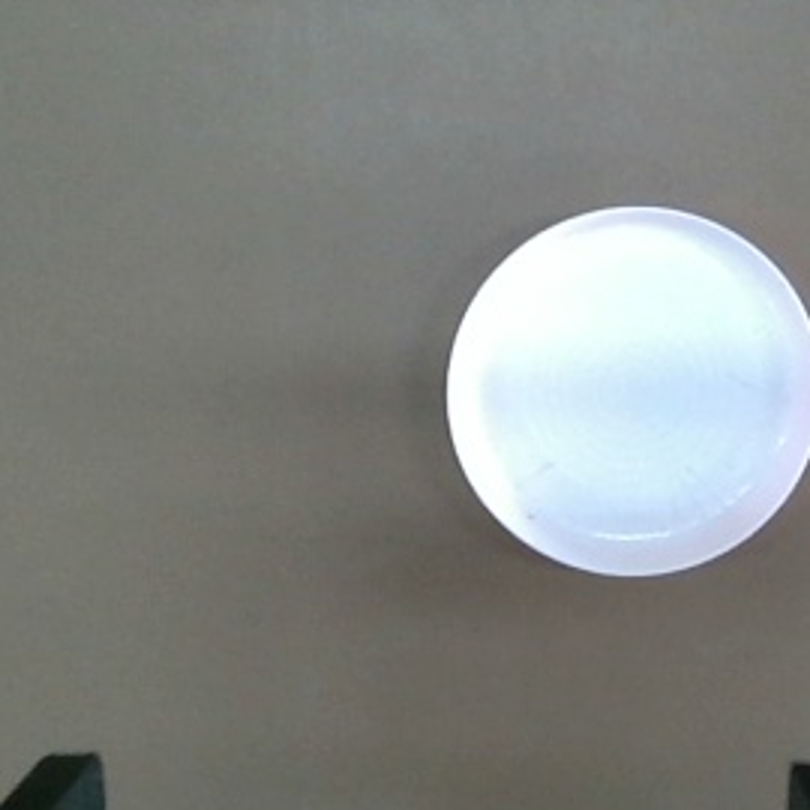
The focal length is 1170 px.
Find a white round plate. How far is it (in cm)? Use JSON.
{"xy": [634, 379], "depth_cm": 58.6}
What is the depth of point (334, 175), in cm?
57.4
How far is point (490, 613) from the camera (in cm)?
61.0
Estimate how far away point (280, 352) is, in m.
0.588
